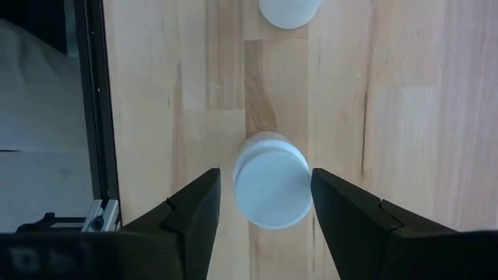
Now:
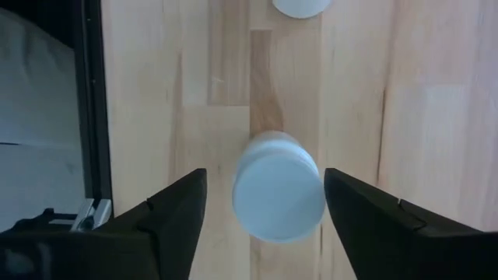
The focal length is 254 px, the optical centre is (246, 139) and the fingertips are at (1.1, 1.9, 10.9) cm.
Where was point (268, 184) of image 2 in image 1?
[265, 178]
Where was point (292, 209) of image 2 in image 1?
[286, 199]
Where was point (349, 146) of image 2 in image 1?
[336, 144]
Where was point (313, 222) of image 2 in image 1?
[303, 209]
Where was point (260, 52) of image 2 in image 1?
[253, 60]
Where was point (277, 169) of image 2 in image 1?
[272, 166]
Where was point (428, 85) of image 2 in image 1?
[404, 88]
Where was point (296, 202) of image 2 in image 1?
[289, 193]
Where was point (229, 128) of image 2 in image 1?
[226, 130]
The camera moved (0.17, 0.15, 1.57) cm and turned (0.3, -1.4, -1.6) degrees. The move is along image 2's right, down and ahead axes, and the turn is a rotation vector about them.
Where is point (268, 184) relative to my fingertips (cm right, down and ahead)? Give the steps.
Match in image 1: (265, 178)
Lens distortion: small
Corrected for the turn = (265, 178) rotated by (-0.3, 1.4, 1.6) degrees = (270, 180)
Shift in y = 180 − 184 = -4 px, too small to triangulate
Depth by eye ≈ 10.1 cm
Right of the camera = (x − centre x) × depth / focal length = (268 − 246) × 10.1 / 254 = 0.9 cm
Down from the camera = (y − centre y) × depth / focal length = (184 − 139) × 10.1 / 254 = 1.8 cm
From the fingertips = (right, down, depth) − fingertips = (0.9, 1.8, 10.1) − (1.1, 1.9, 10.9) = (-0.2, -0.1, -0.8) cm
Between the fingers? yes
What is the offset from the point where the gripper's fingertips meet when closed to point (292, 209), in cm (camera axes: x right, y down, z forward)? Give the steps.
Match in image 1: (286, 199)
Lens distortion: small
Corrected for the turn = (286, 199) rotated by (-0.3, 1.4, 1.6) degrees = (291, 202)
Shift in y = 202 − 209 = -7 px, too small to triangulate
Depth by eye ≈ 10.0 cm
Right of the camera = (x − centre x) × depth / focal length = (292 − 246) × 10.0 / 254 = 1.8 cm
Down from the camera = (y − centre y) × depth / focal length = (209 − 139) × 10.0 / 254 = 2.8 cm
From the fingertips = (right, down, depth) − fingertips = (1.8, 2.8, 10.0) − (1.1, 1.9, 10.9) = (0.7, 0.9, -0.9) cm
Between the fingers? yes
